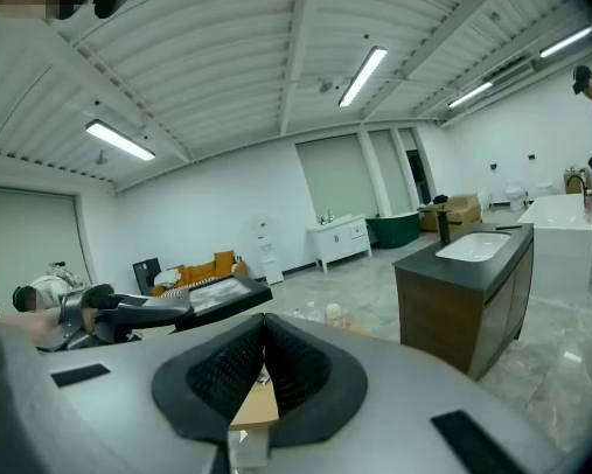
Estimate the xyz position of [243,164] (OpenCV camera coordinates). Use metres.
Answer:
(-1.017, -1.460, 3.224)

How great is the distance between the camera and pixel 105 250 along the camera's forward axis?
7.100 ft

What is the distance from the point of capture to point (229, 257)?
10.465 feet

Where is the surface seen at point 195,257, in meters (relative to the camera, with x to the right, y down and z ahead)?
(-1.996, 0.430, 3.162)

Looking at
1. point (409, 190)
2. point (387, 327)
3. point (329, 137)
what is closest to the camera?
point (387, 327)

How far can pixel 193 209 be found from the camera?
121.61 inches

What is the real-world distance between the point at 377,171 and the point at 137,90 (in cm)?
443.6

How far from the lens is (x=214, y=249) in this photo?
10.579 ft

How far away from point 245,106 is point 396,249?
3576 millimetres

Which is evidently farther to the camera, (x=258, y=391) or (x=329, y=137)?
(x=329, y=137)

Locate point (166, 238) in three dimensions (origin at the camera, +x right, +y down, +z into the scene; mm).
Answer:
(-2629, 57, 3010)

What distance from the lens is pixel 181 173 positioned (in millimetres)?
2988

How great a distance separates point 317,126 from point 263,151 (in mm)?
1224

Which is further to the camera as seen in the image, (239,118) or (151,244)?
(151,244)

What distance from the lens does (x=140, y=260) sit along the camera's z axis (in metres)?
2.896

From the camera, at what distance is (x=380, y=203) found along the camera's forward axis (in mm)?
3863

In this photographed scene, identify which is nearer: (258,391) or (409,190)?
(258,391)

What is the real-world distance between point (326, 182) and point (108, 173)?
453.1 cm

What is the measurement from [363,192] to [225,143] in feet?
10.199

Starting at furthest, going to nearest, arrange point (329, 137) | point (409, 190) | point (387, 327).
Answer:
point (409, 190) > point (329, 137) > point (387, 327)

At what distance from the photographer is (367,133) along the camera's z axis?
369.4 cm

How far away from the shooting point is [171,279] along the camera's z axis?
9.149 feet

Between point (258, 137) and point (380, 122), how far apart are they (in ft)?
9.887
